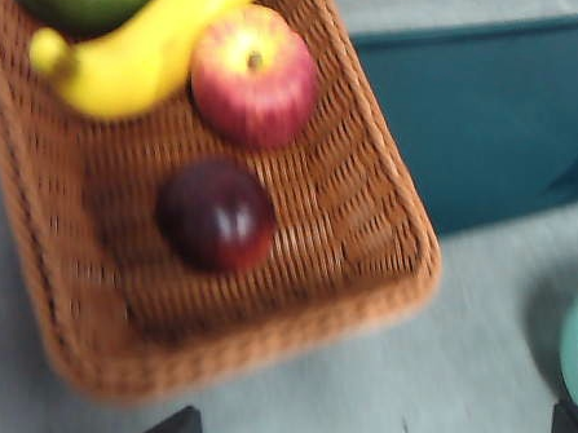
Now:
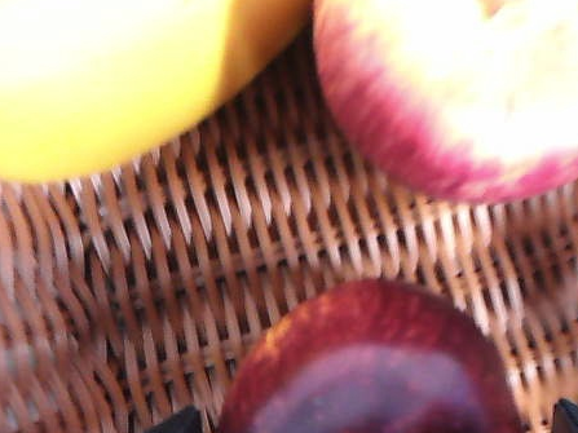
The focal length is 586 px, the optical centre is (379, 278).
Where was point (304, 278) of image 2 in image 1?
hidden
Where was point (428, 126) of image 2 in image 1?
[232, 97]
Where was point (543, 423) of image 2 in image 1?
[298, 250]
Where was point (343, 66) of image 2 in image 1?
[202, 82]
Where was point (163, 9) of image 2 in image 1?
[139, 62]
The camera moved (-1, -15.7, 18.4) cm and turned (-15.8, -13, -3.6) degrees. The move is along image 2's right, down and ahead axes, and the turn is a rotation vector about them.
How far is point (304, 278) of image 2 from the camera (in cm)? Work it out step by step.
In image 1: hidden, so can't triangulate
Depth by eye: about 15.7 cm
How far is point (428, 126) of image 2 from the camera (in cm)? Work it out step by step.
In image 1: (232, 97)
Lens distortion: small
With the camera's turn undone = (232, 97) rotated by (15.8, 13, 3.6) degrees = (376, -99)
Parallax in y = -99 - 126 = -225 px
Pixels from centre = -99 - 278 = -377 px
Depth = (focal length * move down - pixels from centre * move ahead) / parallax = (586 * (-15.7) - (-377) * 18.4) / (-225) = (-9200.2 - (-6936.8)) / (-225) = -2263.4 / (-225) = 10.1 cm
